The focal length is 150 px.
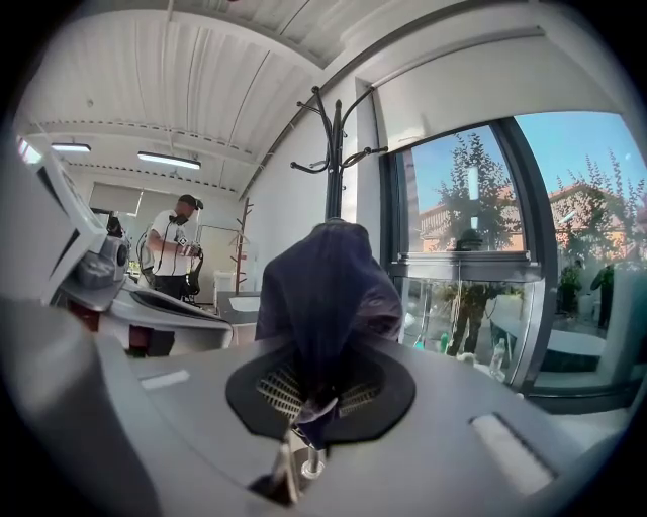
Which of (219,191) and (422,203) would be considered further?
(219,191)

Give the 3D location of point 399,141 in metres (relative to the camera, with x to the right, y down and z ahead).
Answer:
(0.429, -0.665, 0.712)

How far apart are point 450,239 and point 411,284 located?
1.053 feet

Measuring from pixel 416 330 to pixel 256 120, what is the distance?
2.808m

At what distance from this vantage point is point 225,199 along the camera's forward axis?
10.184ft

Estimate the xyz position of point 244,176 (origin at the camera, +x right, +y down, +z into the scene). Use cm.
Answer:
(-168.8, -166.2, 273.2)

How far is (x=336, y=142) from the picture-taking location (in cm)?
43.0

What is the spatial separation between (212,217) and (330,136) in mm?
3625

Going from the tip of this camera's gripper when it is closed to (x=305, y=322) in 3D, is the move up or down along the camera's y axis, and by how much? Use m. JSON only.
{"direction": "up", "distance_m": 0.018}

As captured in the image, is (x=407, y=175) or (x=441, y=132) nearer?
(x=441, y=132)

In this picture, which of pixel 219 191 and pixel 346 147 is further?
pixel 219 191

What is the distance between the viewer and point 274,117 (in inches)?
60.59

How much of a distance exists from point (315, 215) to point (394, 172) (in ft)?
1.859

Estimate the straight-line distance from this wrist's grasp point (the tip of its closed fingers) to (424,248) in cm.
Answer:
77.2

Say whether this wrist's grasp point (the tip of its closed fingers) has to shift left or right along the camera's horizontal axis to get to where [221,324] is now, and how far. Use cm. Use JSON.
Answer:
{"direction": "left", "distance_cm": 8.2}

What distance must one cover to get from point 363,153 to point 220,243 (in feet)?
11.068

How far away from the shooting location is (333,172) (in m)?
0.425

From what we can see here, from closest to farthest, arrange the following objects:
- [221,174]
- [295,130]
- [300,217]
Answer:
[300,217], [295,130], [221,174]

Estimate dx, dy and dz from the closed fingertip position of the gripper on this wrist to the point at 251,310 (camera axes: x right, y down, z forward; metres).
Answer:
(-0.433, 0.268, 0.716)

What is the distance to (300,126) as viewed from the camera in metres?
1.416

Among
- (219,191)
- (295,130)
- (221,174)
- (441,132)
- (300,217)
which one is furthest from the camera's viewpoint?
(219,191)

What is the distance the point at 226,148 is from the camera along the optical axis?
6.347ft

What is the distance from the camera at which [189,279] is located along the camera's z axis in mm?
2102

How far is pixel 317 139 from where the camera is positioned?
1095 mm

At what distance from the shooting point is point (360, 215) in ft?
2.299

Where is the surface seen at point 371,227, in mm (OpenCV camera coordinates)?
(235, -147, 759)

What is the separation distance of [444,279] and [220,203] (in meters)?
4.076
